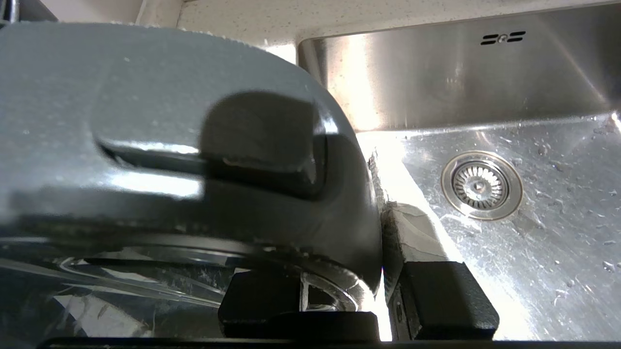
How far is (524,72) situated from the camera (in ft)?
1.352

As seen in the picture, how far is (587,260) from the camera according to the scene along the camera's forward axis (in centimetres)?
42.2

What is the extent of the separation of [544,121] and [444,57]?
246 mm

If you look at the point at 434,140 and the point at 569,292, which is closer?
the point at 569,292

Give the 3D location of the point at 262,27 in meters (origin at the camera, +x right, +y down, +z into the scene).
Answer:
(-0.056, -0.180, 0.369)

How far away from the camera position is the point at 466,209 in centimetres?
47.0

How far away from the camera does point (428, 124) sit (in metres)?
0.511

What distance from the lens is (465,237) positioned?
1.492ft

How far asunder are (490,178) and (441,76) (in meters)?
0.182

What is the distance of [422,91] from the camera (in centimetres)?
44.2

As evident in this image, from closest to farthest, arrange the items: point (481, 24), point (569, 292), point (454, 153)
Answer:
point (481, 24) → point (569, 292) → point (454, 153)

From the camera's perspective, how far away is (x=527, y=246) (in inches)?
17.31

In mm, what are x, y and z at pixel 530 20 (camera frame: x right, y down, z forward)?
(244, -177, 344)

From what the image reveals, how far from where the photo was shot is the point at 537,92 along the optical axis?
0.446 meters

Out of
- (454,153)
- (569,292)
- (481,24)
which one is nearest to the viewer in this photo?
(481,24)

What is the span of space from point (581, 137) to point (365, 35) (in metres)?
0.396

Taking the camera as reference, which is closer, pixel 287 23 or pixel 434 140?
pixel 287 23

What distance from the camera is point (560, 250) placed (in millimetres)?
432

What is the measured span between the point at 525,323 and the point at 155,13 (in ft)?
1.968

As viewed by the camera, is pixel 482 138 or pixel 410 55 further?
pixel 482 138

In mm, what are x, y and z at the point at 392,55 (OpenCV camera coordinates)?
(100, -153, 385)

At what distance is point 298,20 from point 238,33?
0.073m

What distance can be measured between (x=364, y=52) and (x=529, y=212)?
0.336 metres
